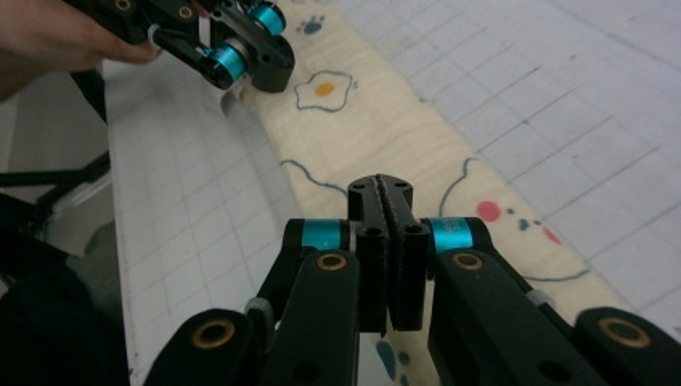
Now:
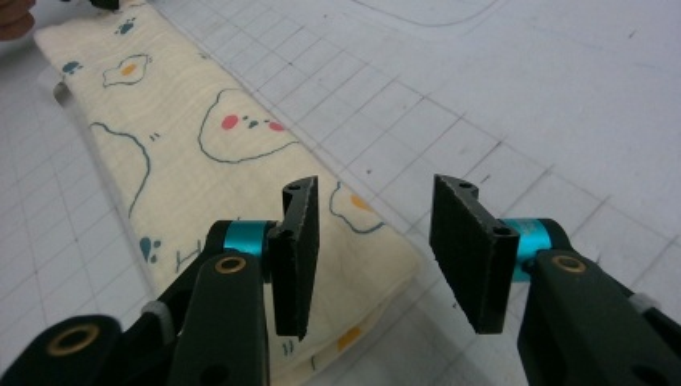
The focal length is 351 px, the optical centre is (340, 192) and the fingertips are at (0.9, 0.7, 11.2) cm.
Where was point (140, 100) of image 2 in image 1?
[344, 139]
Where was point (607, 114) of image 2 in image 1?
out of view
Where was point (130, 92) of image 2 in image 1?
[331, 123]
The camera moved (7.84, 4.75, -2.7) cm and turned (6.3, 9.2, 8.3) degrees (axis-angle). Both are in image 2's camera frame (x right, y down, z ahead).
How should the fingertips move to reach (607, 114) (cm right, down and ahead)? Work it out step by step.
Same point in image 1: out of view, so can't triangulate
Estimated depth ≈ 12.4 cm
Right of the camera ≈ 9.6 cm
Down from the camera ≈ -2.8 cm
From the fingertips = (right, down, depth) − fingertips = (9.6, -2.8, 12.4) − (0.9, 0.7, 11.2) = (8.7, -3.5, 1.2) cm
Between the fingers? no
